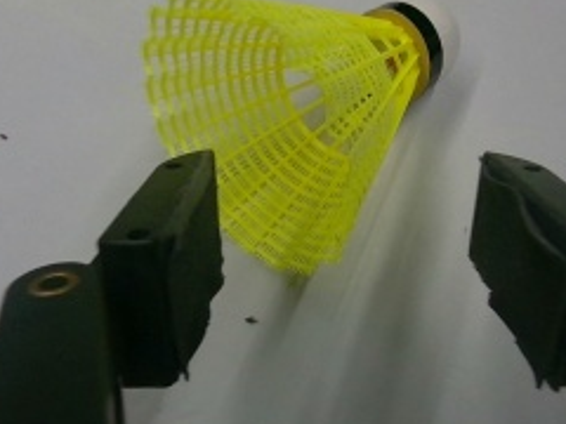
- Say the depth of the point at column 95, row 95. Report lengths in centimetres. Leave out the unit.
= 16.2
- Give me the depth of the point at column 64, row 321. Report lengths in centimetres. Leave out the unit.
= 6.4
- Farther one, the point at column 45, row 187 or the point at column 246, row 352?
= point at column 45, row 187
- nearer the camera? the point at column 36, row 177 or the point at column 222, row 333
= point at column 222, row 333
- Now find how far the point at column 36, row 177 is from the point at column 104, row 175. Report lengths in centimetres. Leave out the unit.
= 2.0
- Tell me the distance between the camera and the point at column 104, row 175. Report lengths in centimetres. Leave out the unit.
= 14.8
